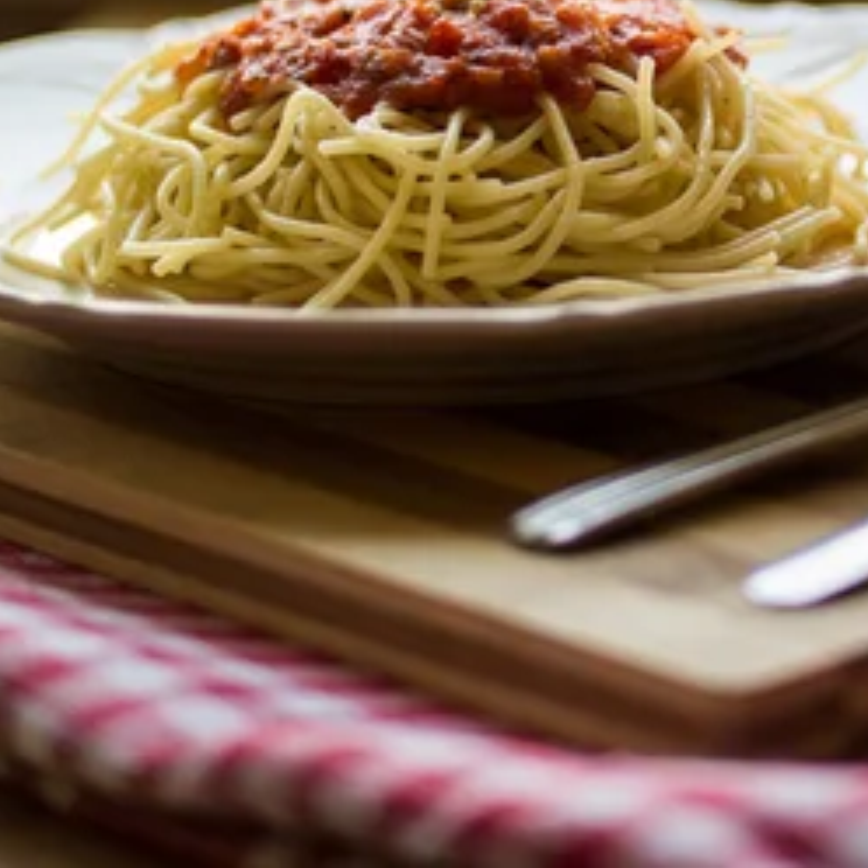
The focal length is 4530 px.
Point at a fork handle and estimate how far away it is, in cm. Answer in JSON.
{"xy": [775, 449], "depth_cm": 71.0}
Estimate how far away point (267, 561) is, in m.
0.70
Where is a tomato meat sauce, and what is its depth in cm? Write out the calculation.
Position in the image: (439, 40)
Edges: (180, 68), (691, 26)
Size in the image = √((691 - 180)² + (68 - 26)²) = 513 px
True size ≈ 9.5 cm
Distance from the camera = focal length · true size / size in the image = 4530 · 9.5 / 513 = 83.9 cm
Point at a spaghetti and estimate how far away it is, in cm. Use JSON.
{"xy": [463, 155], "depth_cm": 82.3}
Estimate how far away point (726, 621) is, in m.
0.66
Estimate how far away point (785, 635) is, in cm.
65.4
